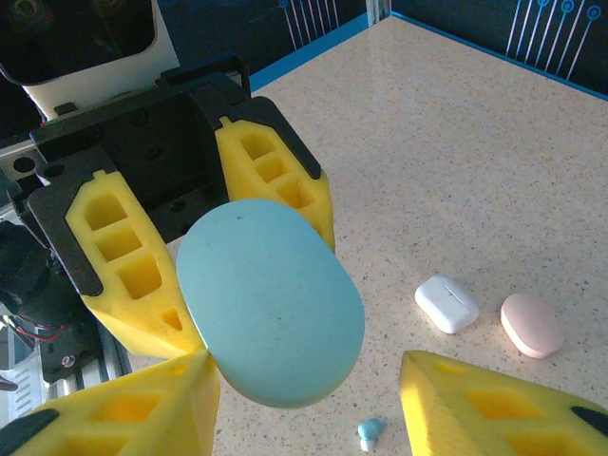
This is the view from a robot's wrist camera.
Where in the image do you see the white case, and how far from the camera (in cm)?
=> x=446, y=304, 37 cm
Which one is more distant from the lens: point x=531, y=28 or point x=266, y=440?
=> Point x=531, y=28.
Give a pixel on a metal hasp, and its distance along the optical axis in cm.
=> No metal hasp visible.
Locate the pink case with one point.
=> x=531, y=325
